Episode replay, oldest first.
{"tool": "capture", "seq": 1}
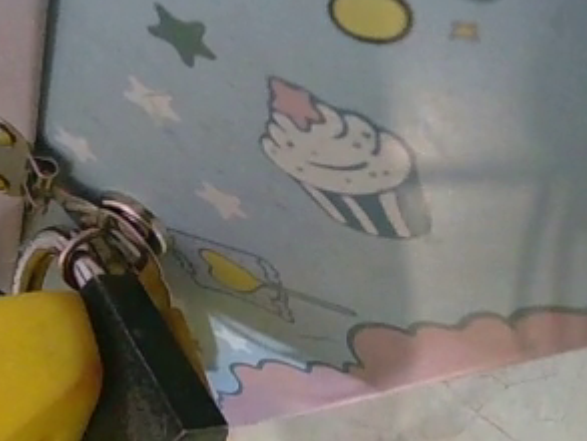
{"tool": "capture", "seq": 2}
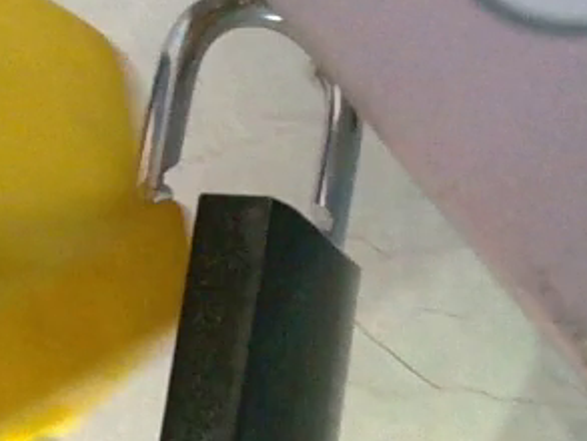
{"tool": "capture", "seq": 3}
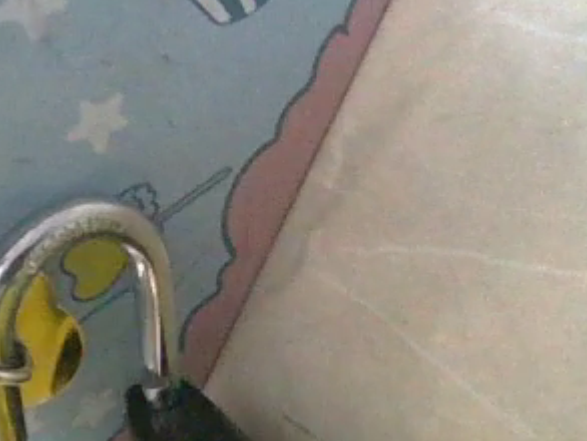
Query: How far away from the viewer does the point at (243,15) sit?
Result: 3.4 inches
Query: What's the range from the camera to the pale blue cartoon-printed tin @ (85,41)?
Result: 3.0 inches
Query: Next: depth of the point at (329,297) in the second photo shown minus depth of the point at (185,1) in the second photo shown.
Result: -4.6 inches
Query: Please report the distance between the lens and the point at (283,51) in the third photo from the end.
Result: 2.5 inches
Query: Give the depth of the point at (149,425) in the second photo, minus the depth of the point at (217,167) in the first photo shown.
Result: 3.3 inches
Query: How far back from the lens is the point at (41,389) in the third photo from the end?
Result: 3.6 inches
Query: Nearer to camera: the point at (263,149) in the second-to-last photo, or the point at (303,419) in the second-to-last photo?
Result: the point at (303,419) in the second-to-last photo
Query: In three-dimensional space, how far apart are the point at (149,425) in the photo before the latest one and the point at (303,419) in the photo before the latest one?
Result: 4.0 inches
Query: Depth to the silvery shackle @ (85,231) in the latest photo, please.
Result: 3.1 inches
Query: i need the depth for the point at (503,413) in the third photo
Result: 3.5 inches
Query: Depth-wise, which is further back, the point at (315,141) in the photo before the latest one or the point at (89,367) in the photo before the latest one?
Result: the point at (315,141) in the photo before the latest one
